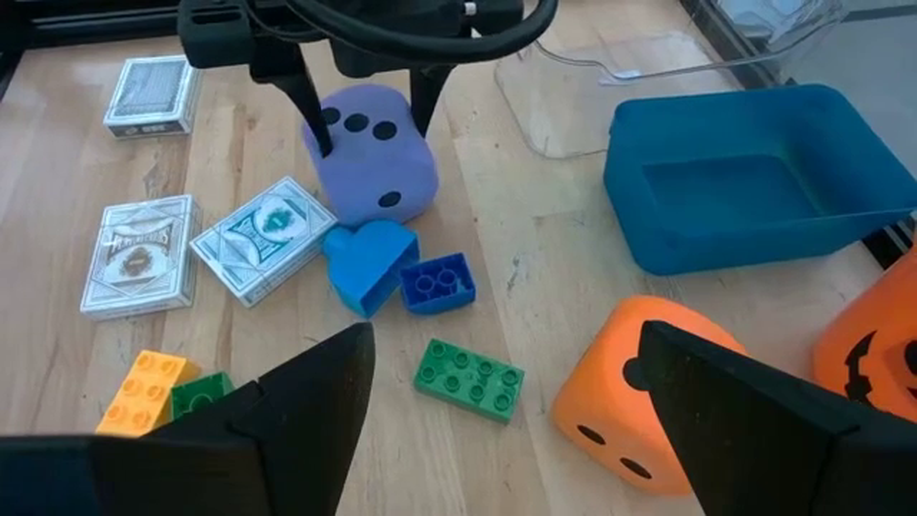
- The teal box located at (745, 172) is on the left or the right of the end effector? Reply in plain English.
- To bring the tool in line with the teal box, nudge it right.
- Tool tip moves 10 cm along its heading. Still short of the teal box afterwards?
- yes
